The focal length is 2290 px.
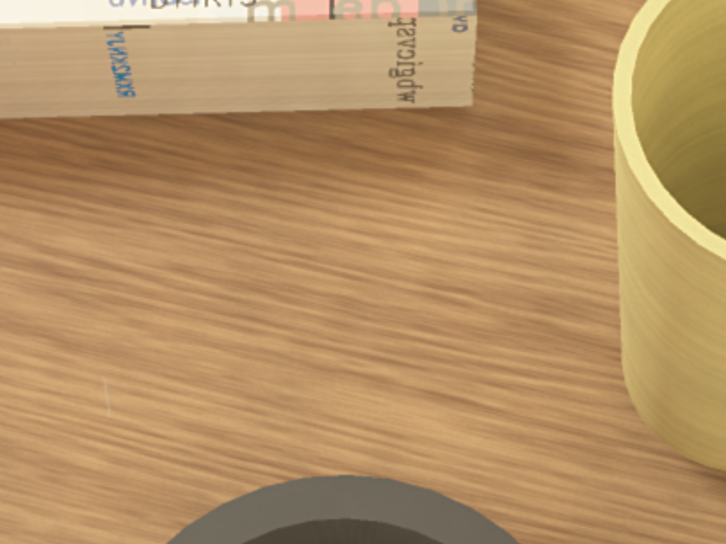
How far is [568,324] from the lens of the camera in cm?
47.5

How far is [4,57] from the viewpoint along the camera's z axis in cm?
47.7

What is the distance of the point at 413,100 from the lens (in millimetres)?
496

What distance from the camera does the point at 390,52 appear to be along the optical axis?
47.9cm

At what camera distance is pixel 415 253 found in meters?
0.483

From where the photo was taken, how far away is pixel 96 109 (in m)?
0.496
